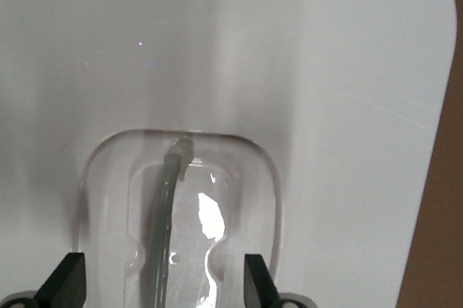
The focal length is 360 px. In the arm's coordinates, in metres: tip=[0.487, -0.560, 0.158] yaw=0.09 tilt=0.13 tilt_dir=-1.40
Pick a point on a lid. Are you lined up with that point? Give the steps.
Lid: at (6, 102)
Where the gripper would land: (166, 251)
Error right in the image ~ -0.075 m
Error up in the image ~ 0.079 m
Image right, in the arm's axes = (cos(yaw), sin(yaw)) = (cos(0.09), sin(0.09)) = (0.996, 0.090)
Image up, in the arm's axes = (-sin(yaw), cos(yaw)) = (-0.090, 0.996)
Move = error right * image right + error up * image up = -0.075 * (0.996, 0.090) + 0.079 * (-0.090, 0.996) = (-0.082, 0.072) m
New position = tip + move = (0.487, -0.560) + (-0.082, 0.072) = (0.405, -0.488) m
Distance to move = sqrt((-0.082)**2 + 0.072**2) = 0.109 m
Lined up (within 0.02 m)? 0.109 >= 0.02, so no
